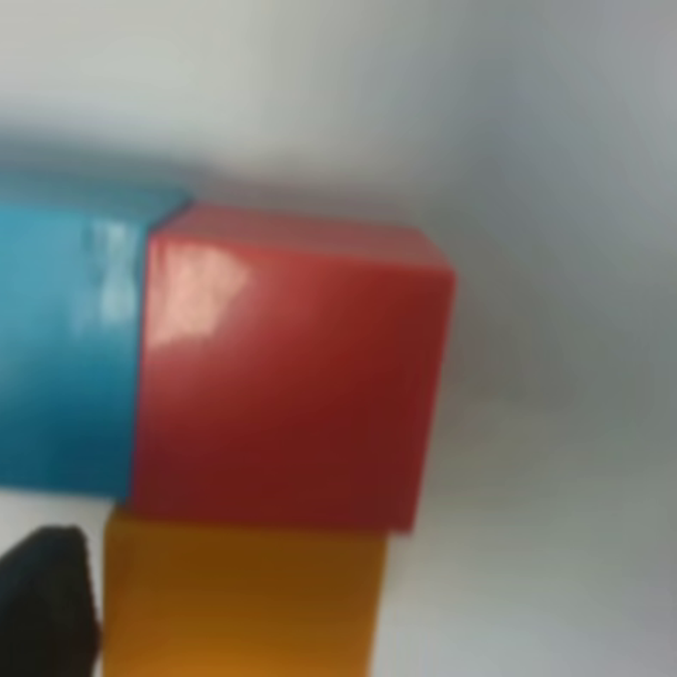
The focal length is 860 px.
Tool tip up/down in camera frame to the red block	Up
the red block camera distance	4.6 in
the red block offset left or right	Left 0.4 in
